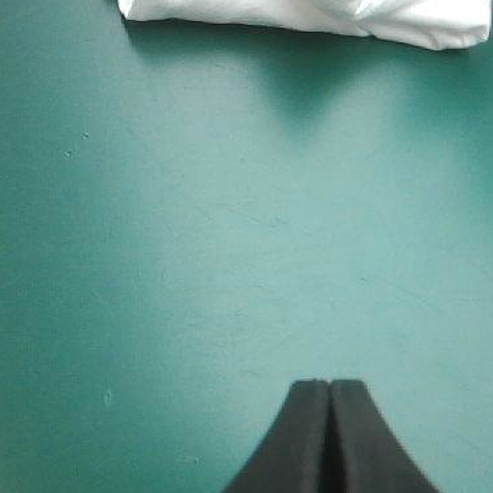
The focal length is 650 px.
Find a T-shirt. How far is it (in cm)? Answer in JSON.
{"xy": [305, 1], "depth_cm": 38.3}
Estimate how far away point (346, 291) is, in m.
0.36
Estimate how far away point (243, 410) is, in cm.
33.0
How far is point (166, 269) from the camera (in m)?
0.34
